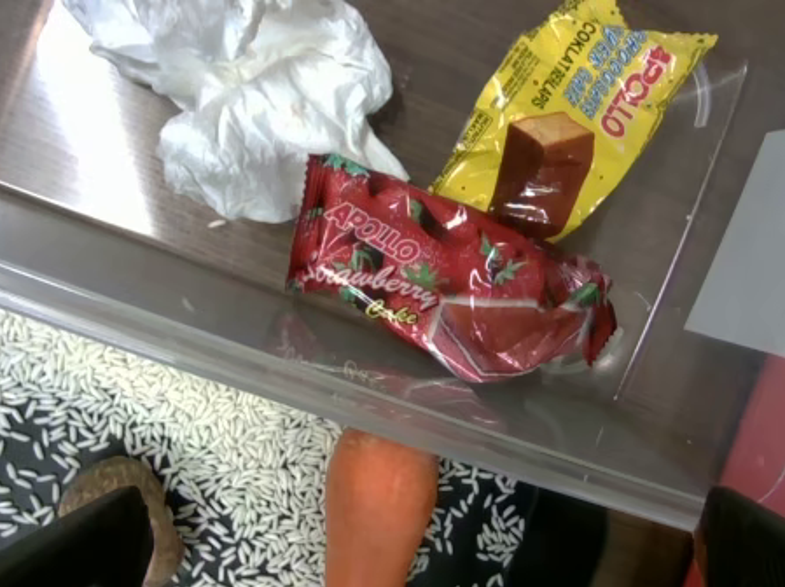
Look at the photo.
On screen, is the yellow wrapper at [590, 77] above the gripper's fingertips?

yes

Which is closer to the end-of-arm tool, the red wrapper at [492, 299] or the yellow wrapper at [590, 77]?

the red wrapper

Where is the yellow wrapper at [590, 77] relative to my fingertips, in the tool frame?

2.1 inches to the right, 2.4 inches up, 5.1 inches forward

